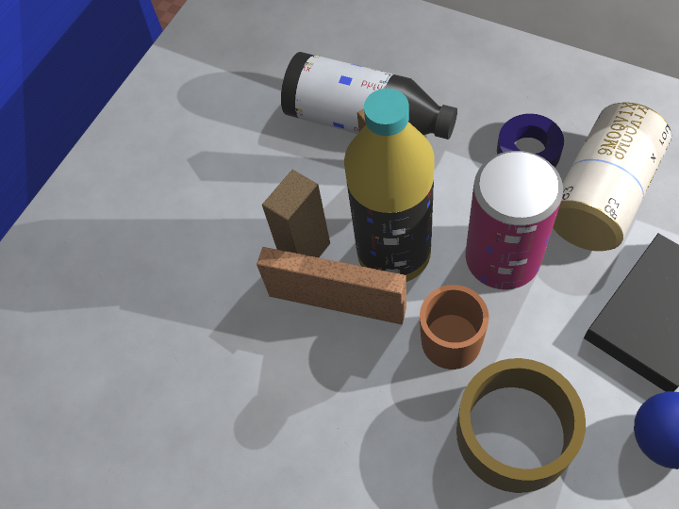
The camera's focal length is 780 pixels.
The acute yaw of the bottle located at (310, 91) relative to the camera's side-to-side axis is 21 deg.
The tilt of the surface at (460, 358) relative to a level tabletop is 88 deg.
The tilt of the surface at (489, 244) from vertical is 0 deg.
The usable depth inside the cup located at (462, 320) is 4.8 cm.
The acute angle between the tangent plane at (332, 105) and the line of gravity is 35 deg.
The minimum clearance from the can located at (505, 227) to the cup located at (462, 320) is 3.2 cm.
